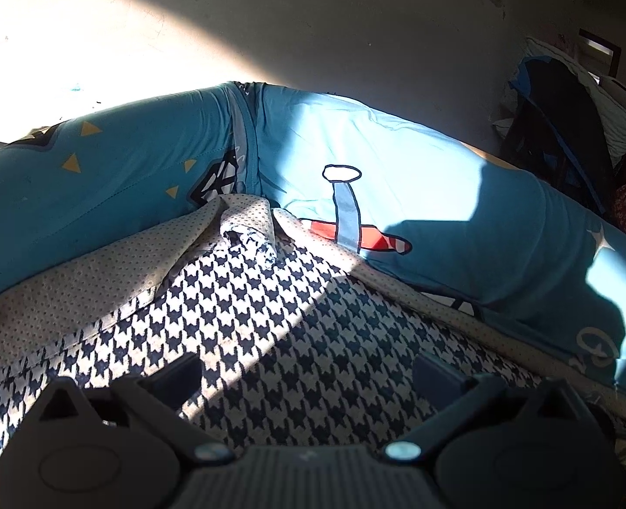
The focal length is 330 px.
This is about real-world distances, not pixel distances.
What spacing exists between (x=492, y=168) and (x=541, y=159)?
1.080 metres

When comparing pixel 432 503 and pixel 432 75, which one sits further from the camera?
pixel 432 75

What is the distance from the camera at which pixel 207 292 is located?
31.5cm

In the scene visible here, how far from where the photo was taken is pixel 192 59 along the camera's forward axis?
47.4 centimetres

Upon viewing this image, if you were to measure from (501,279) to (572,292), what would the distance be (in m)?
0.097

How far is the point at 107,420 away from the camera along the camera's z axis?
2.91 inches

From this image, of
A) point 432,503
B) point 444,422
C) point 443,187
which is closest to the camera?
point 432,503

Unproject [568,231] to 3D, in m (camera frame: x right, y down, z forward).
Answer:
(0.294, -0.034, 0.287)

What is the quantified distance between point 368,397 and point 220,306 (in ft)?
0.538

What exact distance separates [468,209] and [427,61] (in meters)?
0.741

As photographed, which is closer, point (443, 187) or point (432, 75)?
point (443, 187)

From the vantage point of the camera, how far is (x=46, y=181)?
224 millimetres

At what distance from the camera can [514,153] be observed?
1.170 metres

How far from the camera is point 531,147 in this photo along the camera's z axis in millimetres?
1077

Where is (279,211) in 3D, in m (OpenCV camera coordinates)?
(-0.045, -0.058, 0.428)

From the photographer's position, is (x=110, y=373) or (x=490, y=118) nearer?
(x=110, y=373)

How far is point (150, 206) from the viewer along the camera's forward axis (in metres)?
0.357

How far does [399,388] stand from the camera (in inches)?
10.51

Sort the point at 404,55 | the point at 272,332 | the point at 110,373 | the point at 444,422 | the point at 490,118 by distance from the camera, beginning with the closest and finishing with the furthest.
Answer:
the point at 444,422 → the point at 110,373 → the point at 272,332 → the point at 404,55 → the point at 490,118

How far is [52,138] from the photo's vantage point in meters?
0.223

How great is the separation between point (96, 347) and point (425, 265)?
36.7 centimetres

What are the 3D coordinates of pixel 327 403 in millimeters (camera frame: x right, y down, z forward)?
(12, 122, 248)

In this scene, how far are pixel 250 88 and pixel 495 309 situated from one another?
1.466 ft
